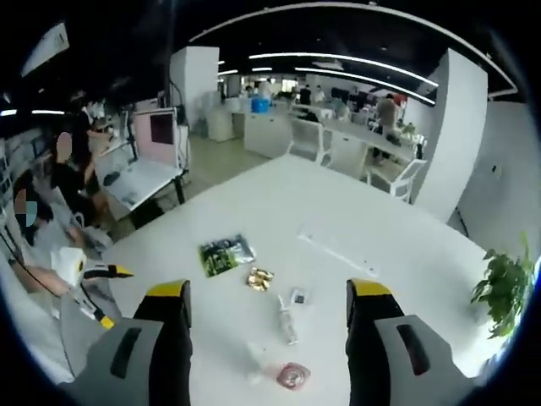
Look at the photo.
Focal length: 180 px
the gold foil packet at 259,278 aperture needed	2.3 inches
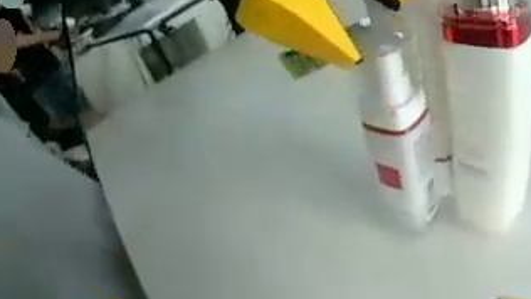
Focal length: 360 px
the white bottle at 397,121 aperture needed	1.3 inches
